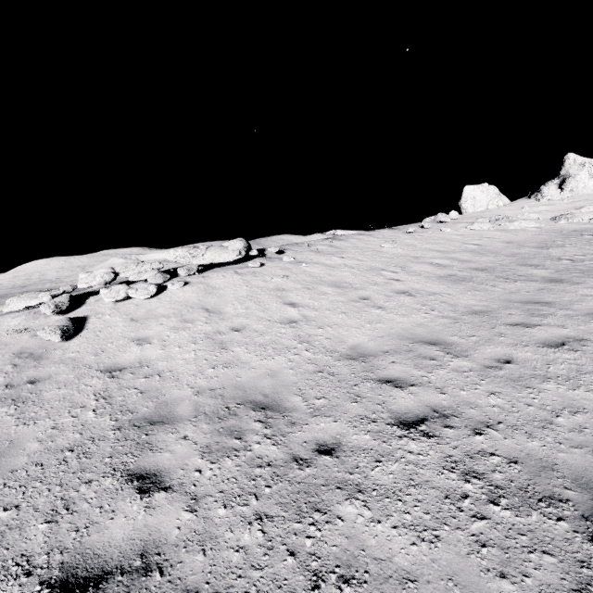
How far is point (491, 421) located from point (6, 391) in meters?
8.39

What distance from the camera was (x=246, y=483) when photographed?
3.64 meters

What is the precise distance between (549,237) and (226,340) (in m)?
15.6

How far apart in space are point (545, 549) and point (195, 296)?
9.00 meters

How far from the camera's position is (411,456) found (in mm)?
3855

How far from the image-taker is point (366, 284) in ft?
33.8

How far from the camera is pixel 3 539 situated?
3.05m

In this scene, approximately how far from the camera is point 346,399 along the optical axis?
16.5 ft

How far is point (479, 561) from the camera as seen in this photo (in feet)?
8.82

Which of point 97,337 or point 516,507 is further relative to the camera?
point 97,337

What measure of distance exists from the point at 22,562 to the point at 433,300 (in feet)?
31.3

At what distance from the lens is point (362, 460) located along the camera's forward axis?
3.85m

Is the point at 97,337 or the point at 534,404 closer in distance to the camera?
the point at 534,404

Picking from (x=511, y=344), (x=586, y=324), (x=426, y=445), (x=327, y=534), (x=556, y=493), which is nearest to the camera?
(x=327, y=534)

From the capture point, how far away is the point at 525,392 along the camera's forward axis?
4883 mm

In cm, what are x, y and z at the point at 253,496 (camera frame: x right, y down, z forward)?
(-50, 234, 347)

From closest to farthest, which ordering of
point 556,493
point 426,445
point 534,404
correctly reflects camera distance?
point 556,493 → point 426,445 → point 534,404

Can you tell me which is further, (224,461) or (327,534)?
(224,461)

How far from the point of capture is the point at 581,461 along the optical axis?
3576 mm

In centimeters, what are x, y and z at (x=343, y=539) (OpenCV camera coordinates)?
(47, 243, 296)

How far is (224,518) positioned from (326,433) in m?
1.71

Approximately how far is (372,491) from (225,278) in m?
8.78

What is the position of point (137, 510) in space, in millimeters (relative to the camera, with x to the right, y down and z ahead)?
(-1782, 2405, 3324)
